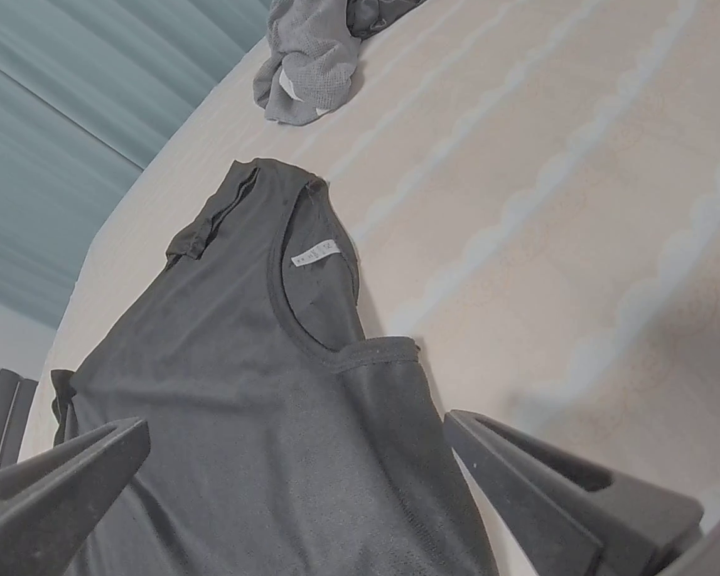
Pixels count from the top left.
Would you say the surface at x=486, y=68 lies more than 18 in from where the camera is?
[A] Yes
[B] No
[B]
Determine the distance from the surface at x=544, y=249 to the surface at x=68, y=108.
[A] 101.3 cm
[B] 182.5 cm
[B]
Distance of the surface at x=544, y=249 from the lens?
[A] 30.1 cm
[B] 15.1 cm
[B]
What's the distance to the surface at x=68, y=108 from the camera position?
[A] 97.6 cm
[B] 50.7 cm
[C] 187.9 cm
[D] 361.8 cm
[A]
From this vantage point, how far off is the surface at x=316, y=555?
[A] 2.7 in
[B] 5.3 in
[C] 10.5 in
[B]
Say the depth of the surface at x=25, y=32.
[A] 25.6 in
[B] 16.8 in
[A]
